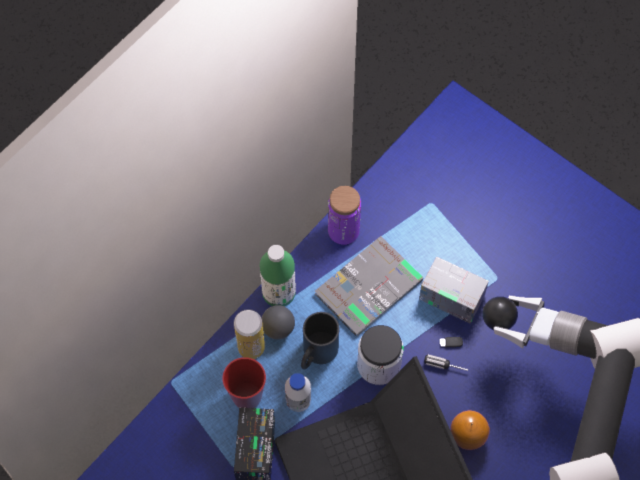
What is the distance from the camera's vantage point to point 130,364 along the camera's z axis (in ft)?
10.677

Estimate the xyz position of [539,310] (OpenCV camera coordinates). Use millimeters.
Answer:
(411, 132, 2543)

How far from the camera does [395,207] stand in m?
2.805

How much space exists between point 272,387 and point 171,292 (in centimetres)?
62.0

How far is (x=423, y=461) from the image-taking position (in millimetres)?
2488

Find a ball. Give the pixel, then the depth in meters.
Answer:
[278,322], 2.626 meters

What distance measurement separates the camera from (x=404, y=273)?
2.723 meters

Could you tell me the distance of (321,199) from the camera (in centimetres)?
365.7

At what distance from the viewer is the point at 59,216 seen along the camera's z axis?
8.125 feet

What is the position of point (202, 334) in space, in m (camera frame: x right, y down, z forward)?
(-0.307, 0.247, 3.551)

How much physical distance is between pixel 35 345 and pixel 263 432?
53.9 cm

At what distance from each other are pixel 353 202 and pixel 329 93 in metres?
0.627

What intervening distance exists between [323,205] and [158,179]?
3.390 ft

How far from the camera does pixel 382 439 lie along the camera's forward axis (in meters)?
2.581

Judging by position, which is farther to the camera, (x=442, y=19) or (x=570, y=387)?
(x=442, y=19)

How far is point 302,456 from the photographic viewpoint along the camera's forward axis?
8.424 ft

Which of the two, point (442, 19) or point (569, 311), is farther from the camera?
point (442, 19)

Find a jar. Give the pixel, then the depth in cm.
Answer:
(379,354), 254.4 cm

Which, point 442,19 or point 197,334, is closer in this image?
point 197,334
